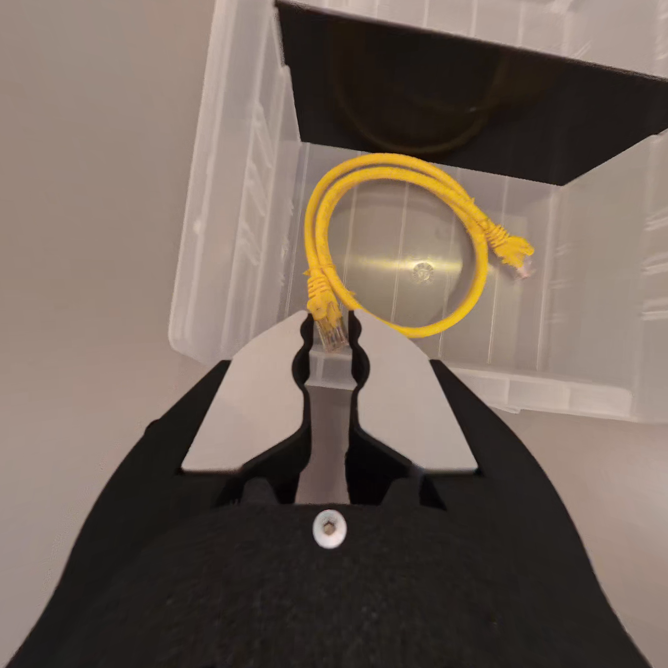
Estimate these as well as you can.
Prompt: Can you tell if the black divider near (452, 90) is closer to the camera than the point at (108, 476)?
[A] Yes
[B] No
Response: A

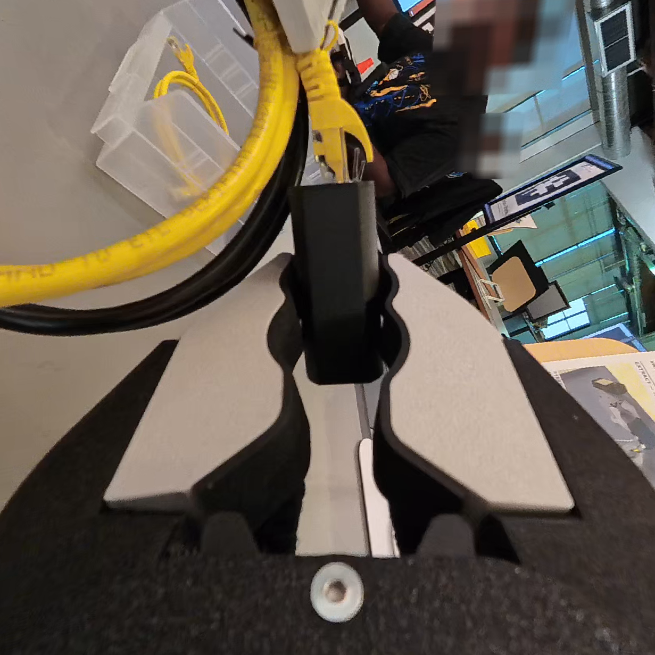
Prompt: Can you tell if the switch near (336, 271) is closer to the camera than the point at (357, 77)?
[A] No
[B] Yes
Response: B

